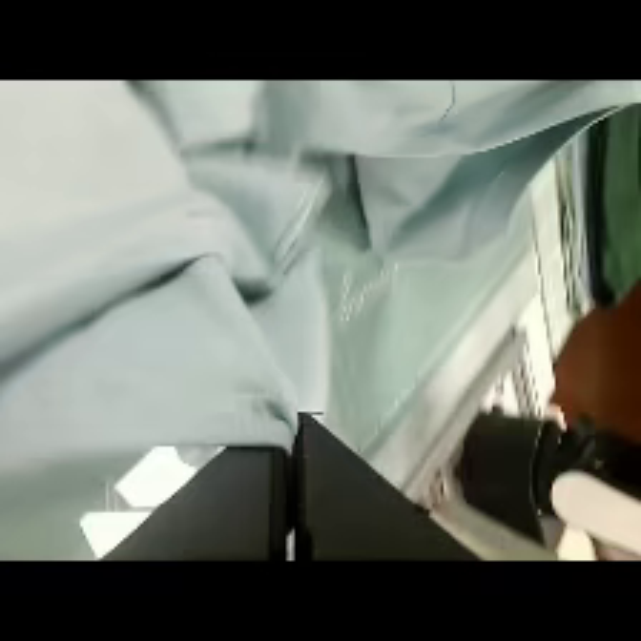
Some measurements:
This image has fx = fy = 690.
Operator: what is distance of the point at <553, 233> to the camera
I need it in centimetres. Roughly is fine. Answer in JSON.
Robot: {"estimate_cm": 90}
Operator: Distance, the point at <419, 416> to the point at <562, 187>? I need it in centimetres. Roughly is fine. Answer in JSON.
Robot: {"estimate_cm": 45}
Operator: what is distance of the point at <622, 258> to the camera
I need it in centimetres. Roughly is fine. Answer in JSON.
Robot: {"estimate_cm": 105}
Operator: how far away is the point at <553, 233> from the point at <513, 344>
I need it in centimetres. Roughly is fine. Answer in JSON.
Robot: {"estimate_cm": 19}
Operator: Need depth of the point at <419, 416> from the camera. I need it in centimetres. Roughly is fine. Answer in JSON.
Robot: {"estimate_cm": 64}
Operator: Camera-to-point at <467, 327> range? I need it in centimetres. Roughly is fine. Answer in JSON.
Robot: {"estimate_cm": 71}
Operator: Which is further off, the point at <490, 450> or the point at <513, 344>? Answer in JSON.
Robot: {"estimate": "point at <513, 344>"}
Operator: Determine whether the point at <562, 187> is located at a distance greater than 40 centimeters from the camera. Answer in JSON.
Robot: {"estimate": true}
